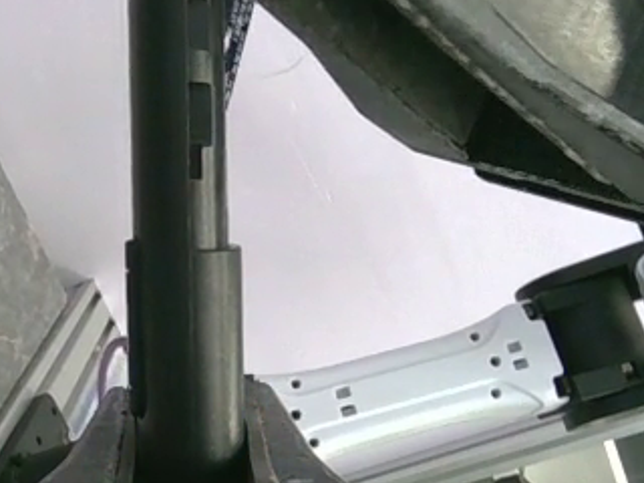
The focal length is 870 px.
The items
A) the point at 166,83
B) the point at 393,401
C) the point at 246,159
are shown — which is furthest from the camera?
the point at 246,159

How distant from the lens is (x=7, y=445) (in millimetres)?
525

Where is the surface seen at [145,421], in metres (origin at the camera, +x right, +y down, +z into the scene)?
(-0.021, 0.021, 0.099)

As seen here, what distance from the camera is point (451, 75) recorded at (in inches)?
6.39

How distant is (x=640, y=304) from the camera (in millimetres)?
533

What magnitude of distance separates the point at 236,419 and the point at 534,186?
9.7 centimetres

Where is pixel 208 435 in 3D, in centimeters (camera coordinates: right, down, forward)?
(-1.3, 2.2, 9.8)

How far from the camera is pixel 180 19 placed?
0.318 ft

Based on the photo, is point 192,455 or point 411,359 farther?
point 411,359

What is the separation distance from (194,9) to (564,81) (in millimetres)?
54

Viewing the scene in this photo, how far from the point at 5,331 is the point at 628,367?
405mm

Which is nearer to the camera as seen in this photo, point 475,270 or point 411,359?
point 411,359

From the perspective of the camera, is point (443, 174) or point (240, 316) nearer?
point (240, 316)

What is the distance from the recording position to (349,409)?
493 mm

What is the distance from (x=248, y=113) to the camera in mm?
741

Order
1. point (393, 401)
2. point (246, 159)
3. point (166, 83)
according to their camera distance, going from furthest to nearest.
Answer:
point (246, 159)
point (393, 401)
point (166, 83)

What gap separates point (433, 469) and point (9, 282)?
422mm

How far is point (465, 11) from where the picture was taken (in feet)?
0.362

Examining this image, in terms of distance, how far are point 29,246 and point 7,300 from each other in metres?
0.085

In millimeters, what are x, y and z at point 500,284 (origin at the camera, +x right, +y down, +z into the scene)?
(156, 40, 808)

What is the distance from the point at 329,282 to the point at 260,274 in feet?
0.205

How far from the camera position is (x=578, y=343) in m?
0.524

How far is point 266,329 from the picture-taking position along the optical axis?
2.647 feet
